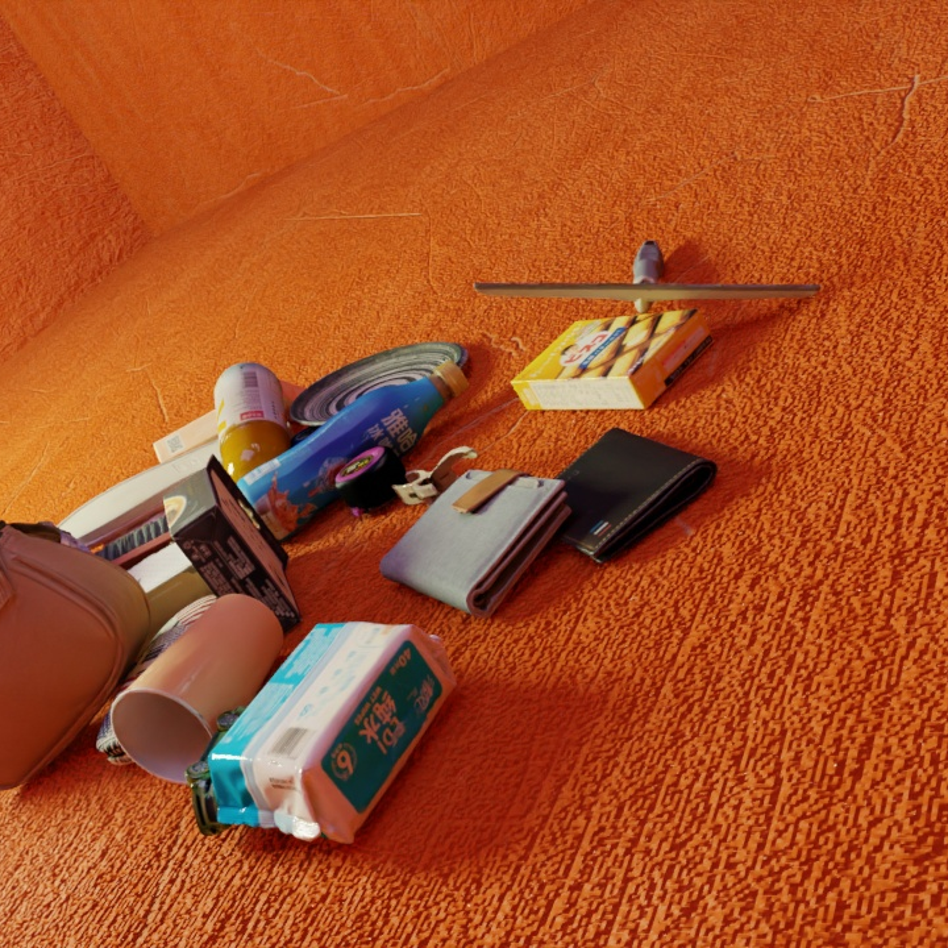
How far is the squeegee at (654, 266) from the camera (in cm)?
99.2
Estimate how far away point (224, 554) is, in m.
0.896
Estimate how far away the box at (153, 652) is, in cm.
88.6
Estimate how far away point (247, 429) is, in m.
1.112
